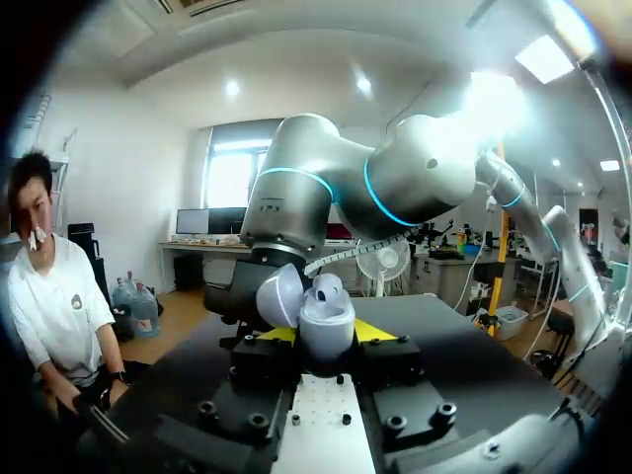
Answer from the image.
The camera sees the point at (368, 69) at a depth of 1.61 metres.
The camera sees the point at (260, 150) at a depth of 2.82 metres.
The camera sees the point at (327, 410) at a depth of 0.20 metres.
